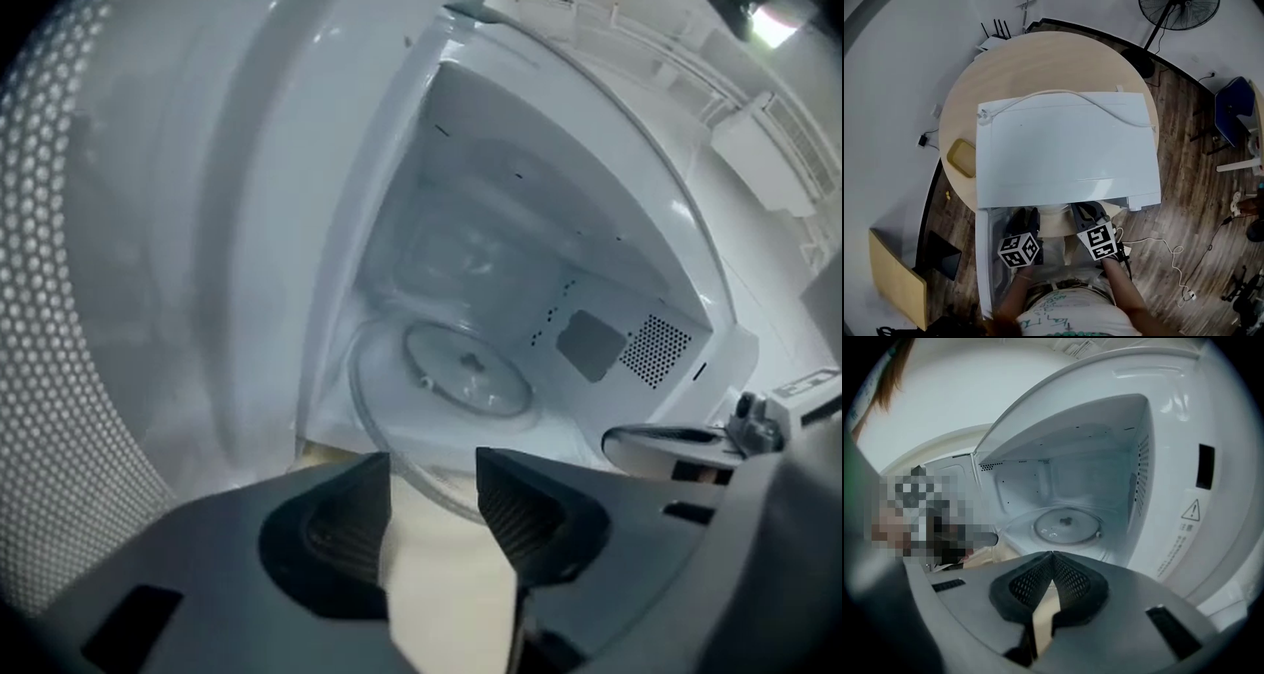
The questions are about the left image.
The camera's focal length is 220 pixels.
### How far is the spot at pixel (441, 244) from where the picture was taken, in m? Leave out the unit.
0.310

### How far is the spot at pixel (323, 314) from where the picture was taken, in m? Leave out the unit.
0.086

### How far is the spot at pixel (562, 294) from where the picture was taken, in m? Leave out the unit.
0.322

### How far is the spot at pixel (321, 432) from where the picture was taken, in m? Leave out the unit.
0.124

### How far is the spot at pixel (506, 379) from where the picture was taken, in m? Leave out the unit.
0.280

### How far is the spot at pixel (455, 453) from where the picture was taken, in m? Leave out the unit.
0.141

